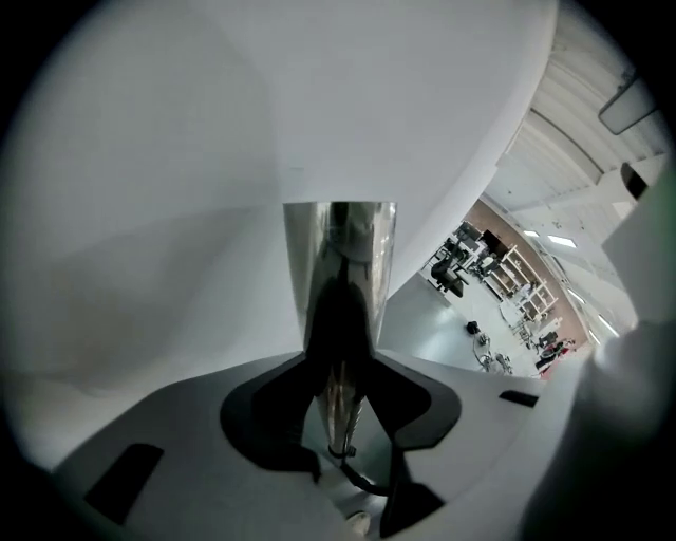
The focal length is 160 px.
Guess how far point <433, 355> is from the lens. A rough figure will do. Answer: The depth is 112cm.
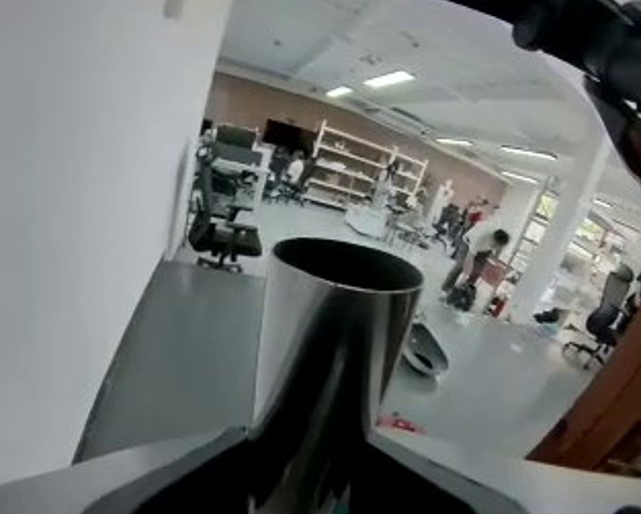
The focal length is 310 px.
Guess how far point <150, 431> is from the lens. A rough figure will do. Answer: The depth is 89cm.
